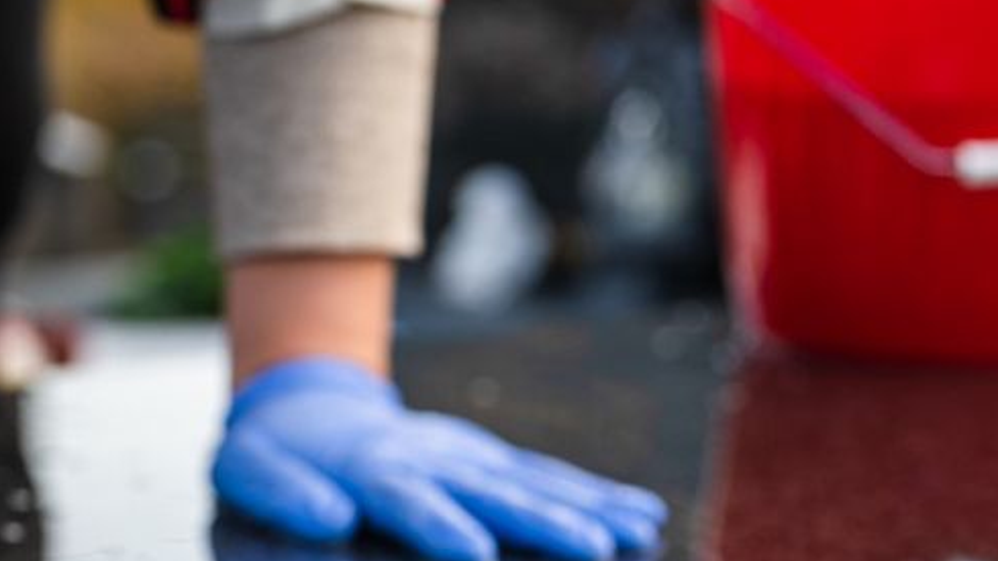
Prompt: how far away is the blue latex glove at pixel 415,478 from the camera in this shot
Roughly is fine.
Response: 153 centimetres

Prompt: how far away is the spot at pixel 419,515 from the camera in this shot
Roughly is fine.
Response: 150 centimetres

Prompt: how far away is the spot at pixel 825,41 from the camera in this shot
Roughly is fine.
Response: 201 centimetres

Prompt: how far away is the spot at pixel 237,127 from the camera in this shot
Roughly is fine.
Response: 164 centimetres

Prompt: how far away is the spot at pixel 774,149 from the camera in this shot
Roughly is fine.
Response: 208 centimetres

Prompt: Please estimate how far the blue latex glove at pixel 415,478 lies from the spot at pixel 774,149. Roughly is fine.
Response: 64 centimetres

